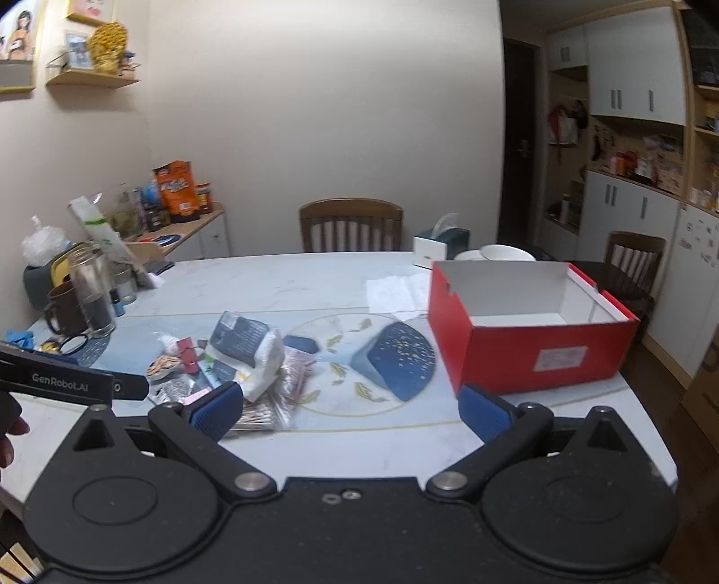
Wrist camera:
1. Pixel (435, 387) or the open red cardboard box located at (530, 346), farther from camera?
Pixel (435, 387)
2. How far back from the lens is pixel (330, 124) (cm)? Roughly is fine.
127 centimeters
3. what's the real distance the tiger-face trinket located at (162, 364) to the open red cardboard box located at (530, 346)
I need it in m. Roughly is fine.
0.50 meters
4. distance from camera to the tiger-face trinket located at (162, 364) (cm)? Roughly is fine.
43 centimeters
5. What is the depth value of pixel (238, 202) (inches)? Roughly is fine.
56 inches
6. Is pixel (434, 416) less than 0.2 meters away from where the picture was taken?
Nope
